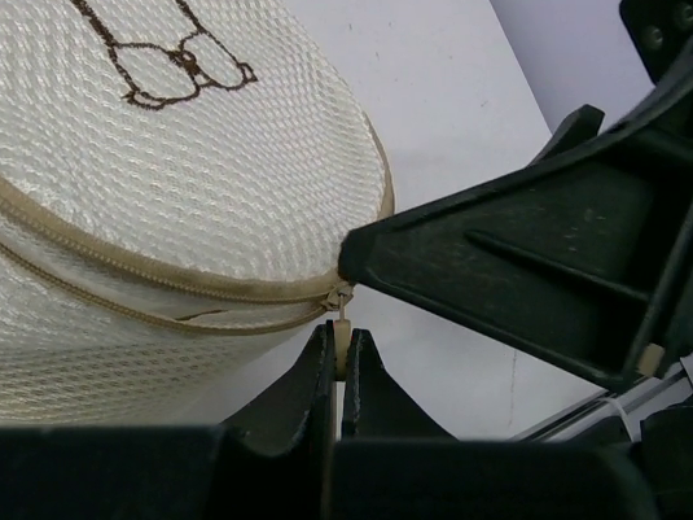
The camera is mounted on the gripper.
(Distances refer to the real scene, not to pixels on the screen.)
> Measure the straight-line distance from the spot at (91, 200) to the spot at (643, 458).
distance from the spot at (91, 200) to the spot at (643, 458) is roughly 365 millimeters
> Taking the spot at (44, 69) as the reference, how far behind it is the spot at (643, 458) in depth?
Depth-wise, the spot at (643, 458) exceeds the spot at (44, 69) by 207 millimeters.
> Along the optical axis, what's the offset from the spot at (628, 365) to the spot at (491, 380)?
Along the optical axis, the spot at (491, 380) is offset behind the spot at (628, 365) by 287 millimeters.
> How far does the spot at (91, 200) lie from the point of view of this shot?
The range from the camera to the spot at (91, 200) is 111 millimeters.
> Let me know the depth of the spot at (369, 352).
The camera depth at the spot at (369, 352) is 121 millimeters.
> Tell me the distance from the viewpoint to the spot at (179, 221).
The spot at (179, 221) sits 119 millimeters from the camera.
